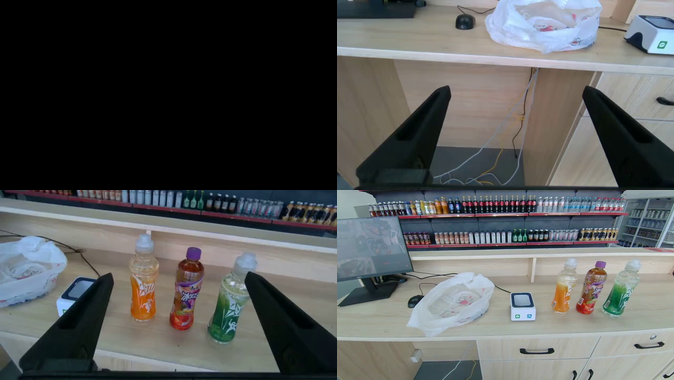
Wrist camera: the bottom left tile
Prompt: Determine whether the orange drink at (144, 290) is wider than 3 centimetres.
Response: yes

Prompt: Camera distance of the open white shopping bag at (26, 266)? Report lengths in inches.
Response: approximately 22.9 inches

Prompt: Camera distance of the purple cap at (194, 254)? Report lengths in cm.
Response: approximately 27.5 centimetres

